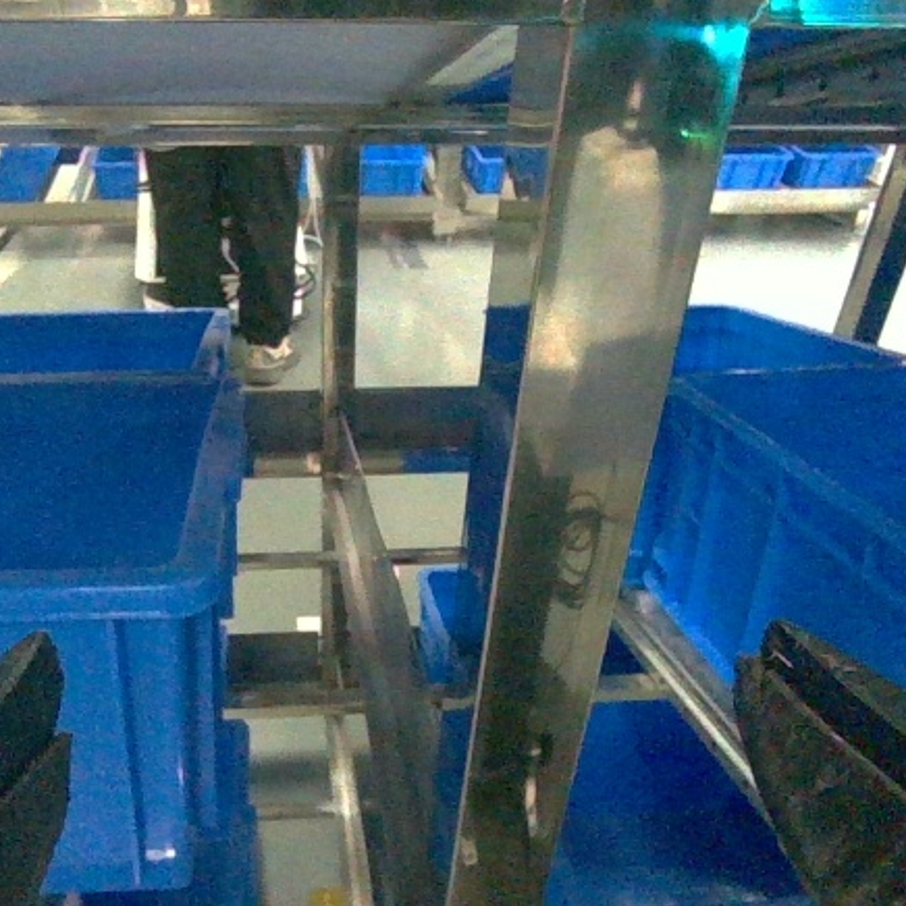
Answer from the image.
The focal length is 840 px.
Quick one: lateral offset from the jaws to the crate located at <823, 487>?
Right by 24.8 centimetres
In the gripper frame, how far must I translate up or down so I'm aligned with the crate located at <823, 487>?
Down by 16.6 centimetres
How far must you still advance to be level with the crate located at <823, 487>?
29.1 centimetres
